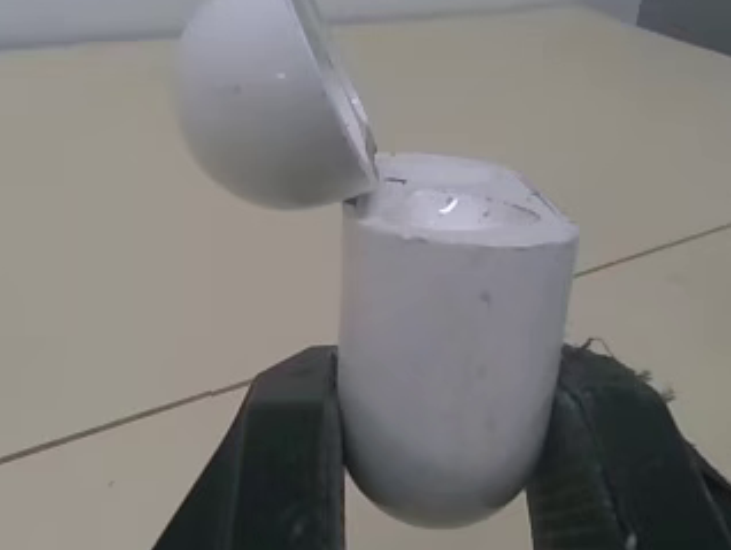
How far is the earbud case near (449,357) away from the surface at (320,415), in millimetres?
12

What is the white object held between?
Two dark gripper fingers

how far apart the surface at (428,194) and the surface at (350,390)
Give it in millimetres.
19

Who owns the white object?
I can't tell from the photo who owns it.

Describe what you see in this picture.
A dark two-fingered gripper holds a glossy white rounded case with its lid flipped open, above a pale beige surface with a thin seam running across it.

